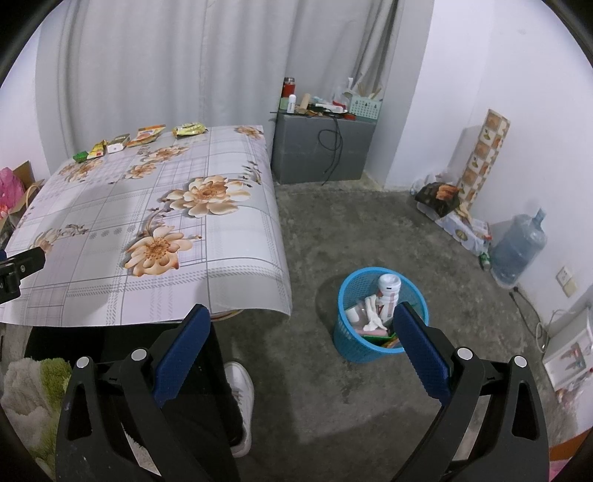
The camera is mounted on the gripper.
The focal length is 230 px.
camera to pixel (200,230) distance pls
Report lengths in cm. About 26.2 cm from the camera.
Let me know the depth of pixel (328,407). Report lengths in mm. Depth: 515 mm.
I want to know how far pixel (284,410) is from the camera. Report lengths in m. 0.497 m, roughly.
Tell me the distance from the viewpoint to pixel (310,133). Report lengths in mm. About 1081 mm from the camera.
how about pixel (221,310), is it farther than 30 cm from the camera no
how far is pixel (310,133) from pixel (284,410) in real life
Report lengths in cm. The distance is about 117.4 cm.
